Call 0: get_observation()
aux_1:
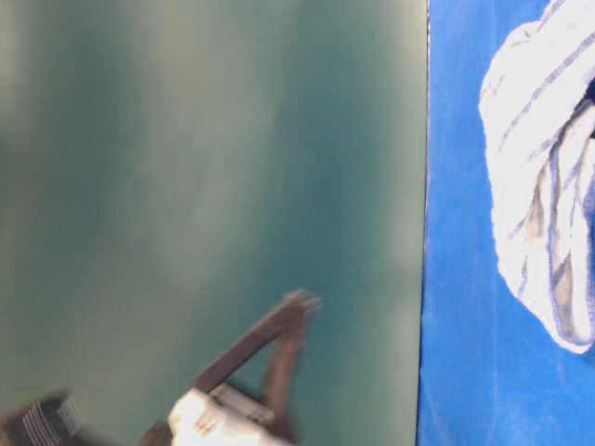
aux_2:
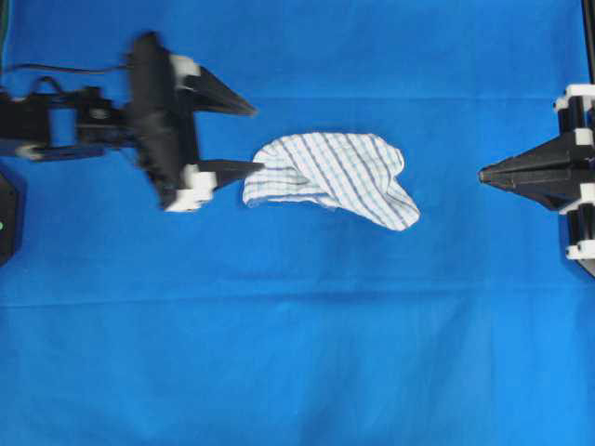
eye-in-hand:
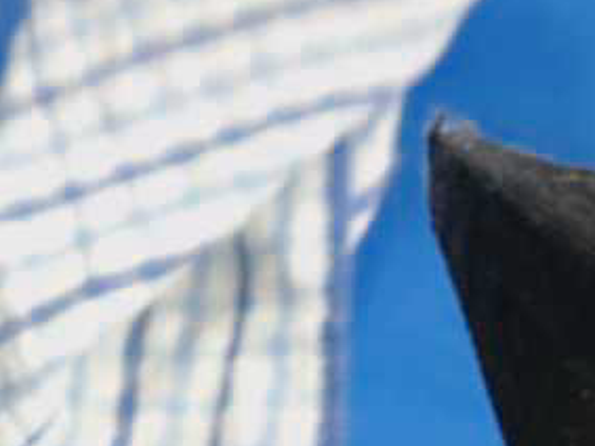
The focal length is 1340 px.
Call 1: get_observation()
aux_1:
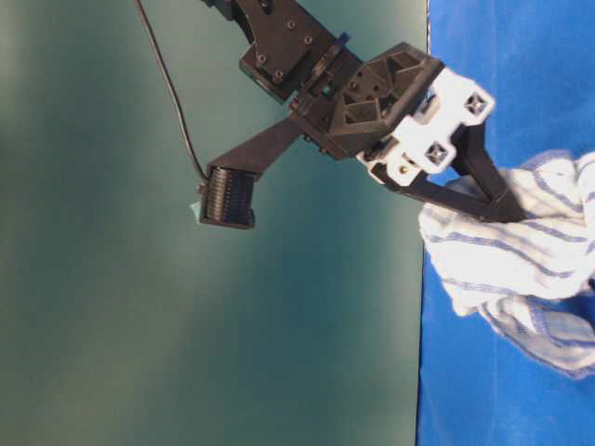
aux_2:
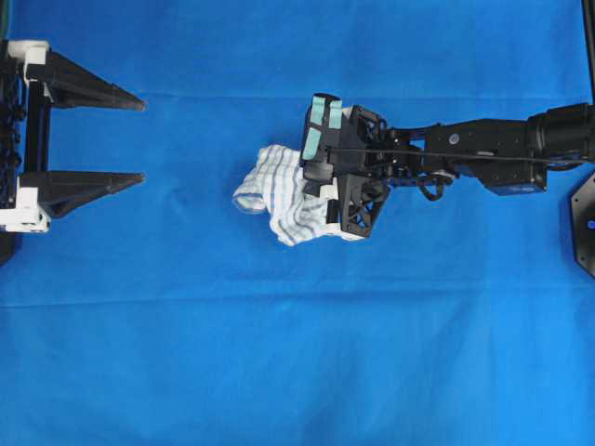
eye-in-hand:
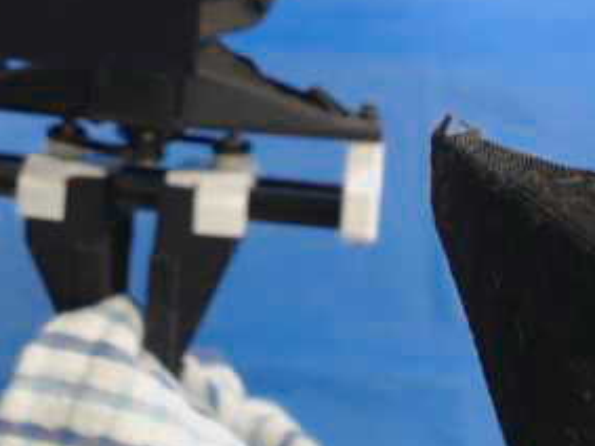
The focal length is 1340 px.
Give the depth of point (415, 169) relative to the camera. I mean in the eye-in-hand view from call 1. 58.2 cm
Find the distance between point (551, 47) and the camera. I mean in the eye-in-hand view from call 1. 64.3 cm
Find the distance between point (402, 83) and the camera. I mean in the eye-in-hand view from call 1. 62.2 cm
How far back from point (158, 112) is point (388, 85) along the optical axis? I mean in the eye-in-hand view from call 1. 24.6 cm
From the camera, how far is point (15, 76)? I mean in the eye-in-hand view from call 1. 38.5 cm
